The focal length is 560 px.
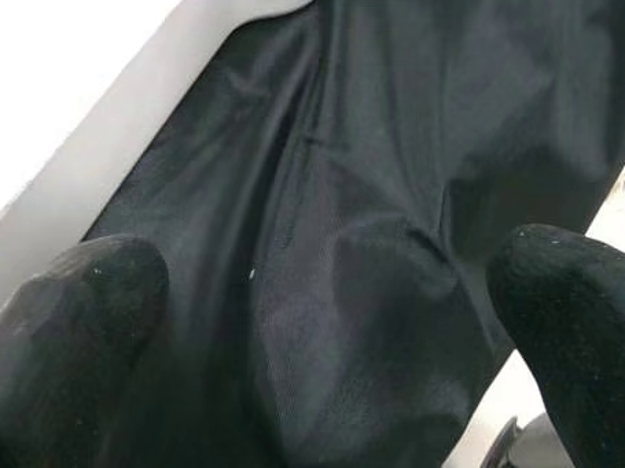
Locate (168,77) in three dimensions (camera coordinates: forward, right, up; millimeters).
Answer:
(144, -38, 41)

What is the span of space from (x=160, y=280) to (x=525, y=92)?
137 mm

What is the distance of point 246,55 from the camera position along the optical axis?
16.8cm

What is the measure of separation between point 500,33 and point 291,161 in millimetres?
91

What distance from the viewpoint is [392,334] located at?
0.443 ft

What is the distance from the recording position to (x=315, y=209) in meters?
0.147

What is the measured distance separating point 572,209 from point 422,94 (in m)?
0.061

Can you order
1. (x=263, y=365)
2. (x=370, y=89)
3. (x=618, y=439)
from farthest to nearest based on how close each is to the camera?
1. (x=370, y=89)
2. (x=263, y=365)
3. (x=618, y=439)

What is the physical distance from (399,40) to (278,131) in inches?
2.21

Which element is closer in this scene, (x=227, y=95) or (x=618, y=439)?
(x=618, y=439)

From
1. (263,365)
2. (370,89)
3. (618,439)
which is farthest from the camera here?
(370,89)

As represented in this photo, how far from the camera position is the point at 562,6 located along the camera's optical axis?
19.9 cm

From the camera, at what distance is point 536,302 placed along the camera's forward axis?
89 mm

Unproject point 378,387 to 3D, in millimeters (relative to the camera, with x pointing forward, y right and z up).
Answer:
(128, 15, -35)

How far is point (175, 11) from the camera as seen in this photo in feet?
0.440

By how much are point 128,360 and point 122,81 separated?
71 millimetres

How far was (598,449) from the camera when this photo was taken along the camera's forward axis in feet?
0.242

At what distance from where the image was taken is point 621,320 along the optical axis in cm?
6.9

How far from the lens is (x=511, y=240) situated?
9.6 cm

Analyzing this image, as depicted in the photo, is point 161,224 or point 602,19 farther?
point 602,19

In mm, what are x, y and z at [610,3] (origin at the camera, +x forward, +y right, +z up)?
(207, 108, 84)

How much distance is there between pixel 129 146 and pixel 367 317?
0.073 metres

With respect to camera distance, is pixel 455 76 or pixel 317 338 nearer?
pixel 317 338
